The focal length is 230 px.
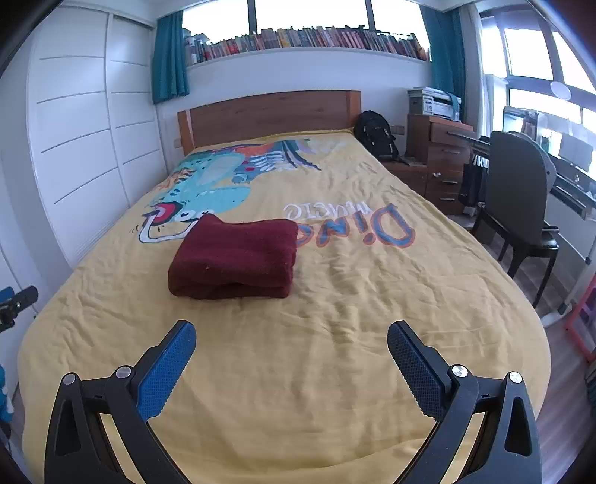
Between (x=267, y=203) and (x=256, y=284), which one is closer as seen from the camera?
(x=256, y=284)

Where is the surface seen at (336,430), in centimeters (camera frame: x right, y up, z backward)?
(5.1, -21.8, -22.1)

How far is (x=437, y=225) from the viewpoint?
0.591 m

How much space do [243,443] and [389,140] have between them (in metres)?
1.927

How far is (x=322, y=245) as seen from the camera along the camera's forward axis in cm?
53.4

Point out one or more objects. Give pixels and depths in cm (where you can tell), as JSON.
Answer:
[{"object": "black backpack", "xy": [376, 137], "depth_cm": 154.2}, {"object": "bedspread", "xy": [335, 298], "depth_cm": 39.7}, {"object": "dark chair", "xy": [522, 208]}]

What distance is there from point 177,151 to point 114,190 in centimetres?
84.3

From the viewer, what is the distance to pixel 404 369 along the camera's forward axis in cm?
8.7

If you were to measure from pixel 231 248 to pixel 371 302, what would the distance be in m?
0.278

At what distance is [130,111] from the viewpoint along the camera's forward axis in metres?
1.200

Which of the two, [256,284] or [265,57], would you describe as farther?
[265,57]

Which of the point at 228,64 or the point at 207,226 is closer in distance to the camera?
the point at 207,226

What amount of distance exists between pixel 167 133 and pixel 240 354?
220.4 cm

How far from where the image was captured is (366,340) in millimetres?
325

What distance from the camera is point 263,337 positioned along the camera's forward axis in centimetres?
34.4

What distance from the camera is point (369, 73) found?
1436mm

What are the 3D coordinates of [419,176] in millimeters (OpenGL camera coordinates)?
(983, 609, -1560)

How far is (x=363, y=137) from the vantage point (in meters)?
1.567
